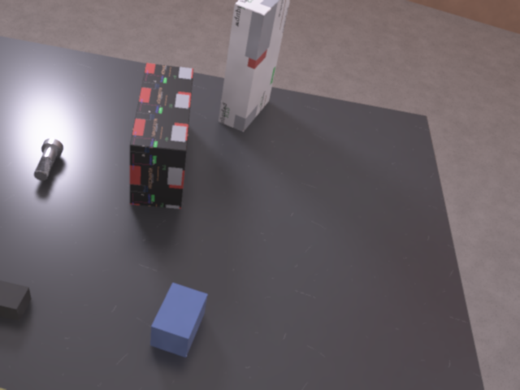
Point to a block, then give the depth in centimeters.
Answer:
[178,319], 52.7 centimeters

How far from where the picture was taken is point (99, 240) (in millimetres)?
619

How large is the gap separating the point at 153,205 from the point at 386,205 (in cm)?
29.6

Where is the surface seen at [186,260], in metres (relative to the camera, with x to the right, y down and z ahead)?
(-0.080, 0.071, 0.619)

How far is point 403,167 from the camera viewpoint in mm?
794

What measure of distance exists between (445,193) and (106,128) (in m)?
1.60

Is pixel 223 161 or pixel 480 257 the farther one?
pixel 480 257

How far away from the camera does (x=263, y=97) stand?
816 millimetres

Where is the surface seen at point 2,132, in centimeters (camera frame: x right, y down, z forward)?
(-32.3, -7.8, 71.3)

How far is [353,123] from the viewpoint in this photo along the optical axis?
0.85 m

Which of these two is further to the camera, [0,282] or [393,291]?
[393,291]

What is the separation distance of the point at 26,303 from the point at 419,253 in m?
0.44

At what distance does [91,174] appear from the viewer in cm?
68.8

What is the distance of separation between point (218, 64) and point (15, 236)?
193.0 centimetres

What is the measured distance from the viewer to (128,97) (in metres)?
0.81

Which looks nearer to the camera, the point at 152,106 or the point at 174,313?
the point at 174,313

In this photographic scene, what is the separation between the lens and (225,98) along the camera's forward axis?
0.77 metres

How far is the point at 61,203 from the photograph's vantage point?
648 mm

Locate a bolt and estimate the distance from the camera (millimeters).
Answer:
(48, 158), 669 millimeters
